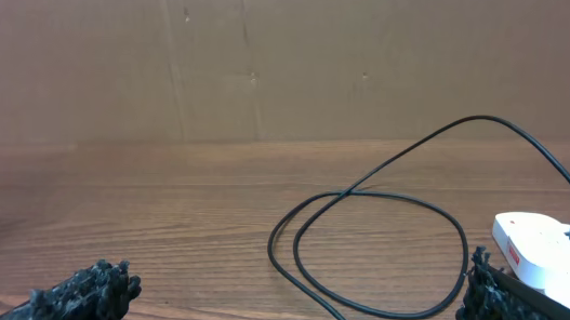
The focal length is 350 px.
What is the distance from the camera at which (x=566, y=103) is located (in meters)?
0.53

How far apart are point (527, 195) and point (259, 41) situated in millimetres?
448

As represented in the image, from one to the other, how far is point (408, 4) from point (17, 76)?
0.73 m

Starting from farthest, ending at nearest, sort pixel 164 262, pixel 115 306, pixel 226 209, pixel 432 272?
pixel 226 209
pixel 164 262
pixel 432 272
pixel 115 306

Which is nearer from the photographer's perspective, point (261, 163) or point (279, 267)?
point (279, 267)

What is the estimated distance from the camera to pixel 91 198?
0.54 m

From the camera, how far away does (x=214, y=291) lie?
34.8 centimetres

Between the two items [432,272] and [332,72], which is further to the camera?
[332,72]

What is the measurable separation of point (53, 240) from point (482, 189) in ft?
1.81

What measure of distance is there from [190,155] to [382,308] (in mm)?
448

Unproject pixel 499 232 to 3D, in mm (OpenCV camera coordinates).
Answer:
(215, 73, 342)

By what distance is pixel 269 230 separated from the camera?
0.42 meters

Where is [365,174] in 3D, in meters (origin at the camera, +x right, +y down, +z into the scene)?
(0.118, 0.021, 0.512)

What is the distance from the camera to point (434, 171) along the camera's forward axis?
498 mm

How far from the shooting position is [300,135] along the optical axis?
25.24 inches

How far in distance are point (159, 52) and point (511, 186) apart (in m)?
0.59

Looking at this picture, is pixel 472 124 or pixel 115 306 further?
pixel 472 124

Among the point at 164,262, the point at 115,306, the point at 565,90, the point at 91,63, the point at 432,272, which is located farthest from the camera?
the point at 91,63

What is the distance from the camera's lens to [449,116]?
0.57m

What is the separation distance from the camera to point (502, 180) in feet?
1.50

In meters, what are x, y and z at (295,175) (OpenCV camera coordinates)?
(0.017, 0.024, 0.535)

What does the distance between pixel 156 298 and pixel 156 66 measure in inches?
16.88

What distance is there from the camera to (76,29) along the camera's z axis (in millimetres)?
632
